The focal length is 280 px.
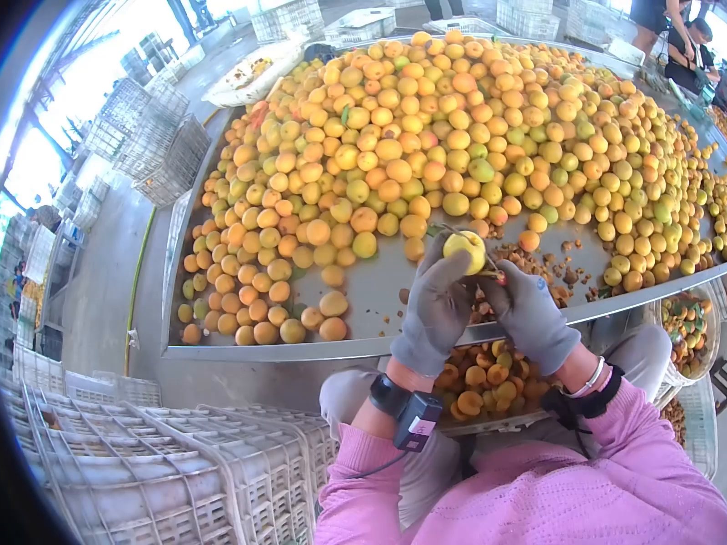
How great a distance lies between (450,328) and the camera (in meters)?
0.275

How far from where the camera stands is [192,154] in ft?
4.552

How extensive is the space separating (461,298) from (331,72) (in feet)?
1.657

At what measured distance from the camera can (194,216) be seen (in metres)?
0.630

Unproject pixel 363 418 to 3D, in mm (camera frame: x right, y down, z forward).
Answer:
(-5, 173, 300)

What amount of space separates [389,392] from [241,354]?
28.2cm

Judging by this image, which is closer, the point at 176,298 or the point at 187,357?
the point at 187,357

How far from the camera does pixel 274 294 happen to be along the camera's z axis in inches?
18.78

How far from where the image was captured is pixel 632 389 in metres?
0.195

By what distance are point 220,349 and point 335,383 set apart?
0.773ft

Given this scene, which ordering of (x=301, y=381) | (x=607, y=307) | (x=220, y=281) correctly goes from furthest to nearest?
1. (x=301, y=381)
2. (x=220, y=281)
3. (x=607, y=307)

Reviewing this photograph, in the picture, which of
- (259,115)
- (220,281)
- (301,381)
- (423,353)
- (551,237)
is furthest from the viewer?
(301,381)

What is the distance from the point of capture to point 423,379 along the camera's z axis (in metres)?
0.287

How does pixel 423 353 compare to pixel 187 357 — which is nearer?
pixel 423 353

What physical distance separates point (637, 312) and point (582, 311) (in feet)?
1.076

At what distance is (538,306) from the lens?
252 millimetres

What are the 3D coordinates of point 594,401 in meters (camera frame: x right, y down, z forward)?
(0.271, 0.160, 0.221)

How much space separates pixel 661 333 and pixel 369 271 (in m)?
0.552

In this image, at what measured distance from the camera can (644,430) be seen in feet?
0.507

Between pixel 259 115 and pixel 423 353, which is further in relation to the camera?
pixel 259 115

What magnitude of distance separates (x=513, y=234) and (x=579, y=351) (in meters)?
0.284

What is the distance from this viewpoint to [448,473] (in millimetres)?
353

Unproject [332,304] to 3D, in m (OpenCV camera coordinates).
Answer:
(-0.050, 0.050, 0.446)
